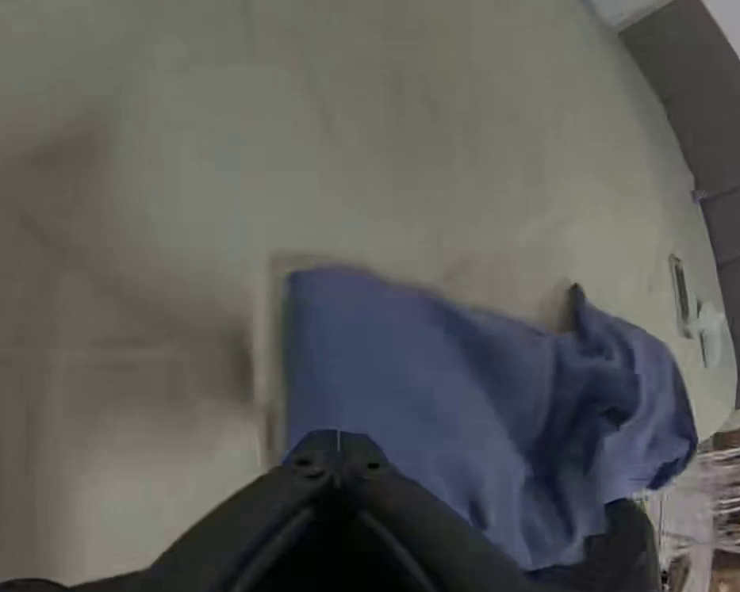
Q1. Please tell me the depth of pixel (129, 305) as seen from the camera.
A1. 13.3 centimeters

Q2. Find the distance between pixel (220, 43) and the camera.
A2. 17.4 centimeters

Q3. 120 centimeters — is pixel (601, 131) closer than that to the camera? (yes/no)
A3. Yes

Q4. Less than 40 centimeters between the lens and pixel (682, 128)? (yes/no)
A4. No

Q5. So how far away from us is pixel (680, 80) in this picture?
A5. 94.5 centimeters

Q6. ok so pixel (525, 234) and pixel (525, 41), which one is further away from the camera in this shot
A6. Pixel (525, 41)

